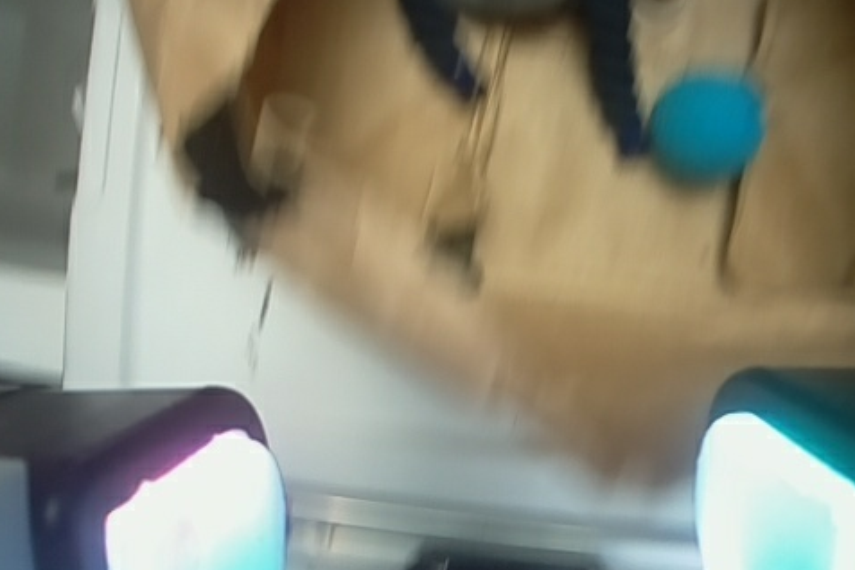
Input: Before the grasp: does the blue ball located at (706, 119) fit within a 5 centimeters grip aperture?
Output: Yes.
